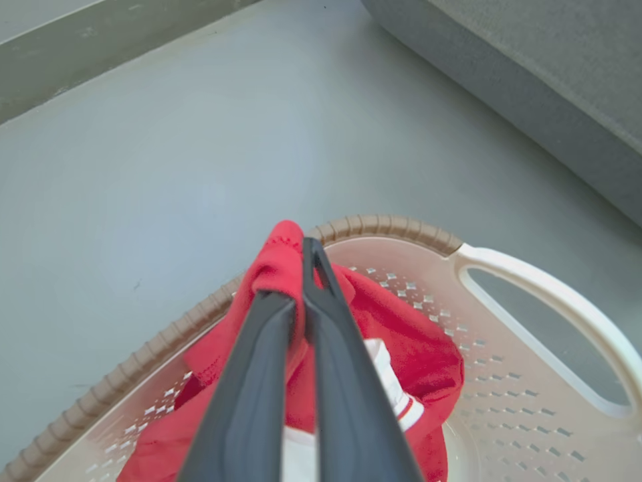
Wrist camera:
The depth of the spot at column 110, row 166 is 12.6 in.
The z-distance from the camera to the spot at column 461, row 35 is 12.4 in.
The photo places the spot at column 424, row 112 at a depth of 16.5 in.
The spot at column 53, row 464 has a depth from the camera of 4.8 in.
